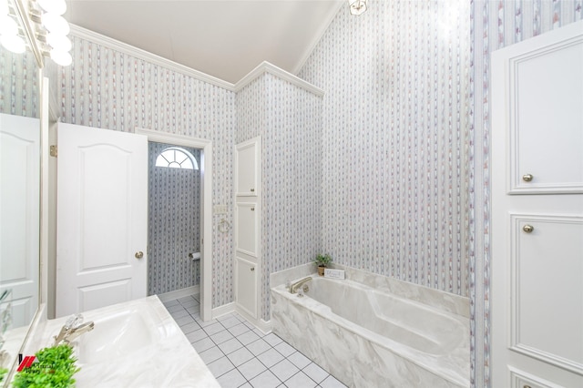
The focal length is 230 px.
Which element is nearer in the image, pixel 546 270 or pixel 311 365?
pixel 546 270

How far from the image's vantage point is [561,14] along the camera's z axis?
0.82 meters

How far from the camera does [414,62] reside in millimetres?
2076

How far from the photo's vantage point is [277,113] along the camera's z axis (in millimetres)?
2531

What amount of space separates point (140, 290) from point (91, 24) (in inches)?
94.2

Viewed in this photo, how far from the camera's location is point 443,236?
1.90 metres

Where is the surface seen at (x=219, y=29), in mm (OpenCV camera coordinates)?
(-770, -1770, 2438)

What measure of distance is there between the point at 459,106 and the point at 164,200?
3.60 meters

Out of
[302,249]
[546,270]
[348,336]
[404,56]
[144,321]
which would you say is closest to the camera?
[546,270]

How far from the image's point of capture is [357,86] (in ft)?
8.28

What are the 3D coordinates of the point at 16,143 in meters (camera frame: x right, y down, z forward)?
(-0.93, -0.17, 0.76)

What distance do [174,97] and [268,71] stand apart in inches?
41.6

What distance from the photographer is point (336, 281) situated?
255 centimetres

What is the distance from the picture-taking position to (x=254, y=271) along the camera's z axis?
8.24 ft

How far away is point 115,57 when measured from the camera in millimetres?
2129

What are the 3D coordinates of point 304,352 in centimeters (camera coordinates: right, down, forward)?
(12, 142, 203)

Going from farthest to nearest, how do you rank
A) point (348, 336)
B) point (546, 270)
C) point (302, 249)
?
point (302, 249), point (348, 336), point (546, 270)

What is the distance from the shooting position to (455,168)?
1837mm

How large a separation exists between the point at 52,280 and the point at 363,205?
2.71 meters

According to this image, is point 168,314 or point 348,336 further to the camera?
point 348,336

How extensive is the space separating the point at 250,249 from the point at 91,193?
4.95ft

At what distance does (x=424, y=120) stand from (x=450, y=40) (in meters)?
0.64

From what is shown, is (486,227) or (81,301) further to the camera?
(81,301)
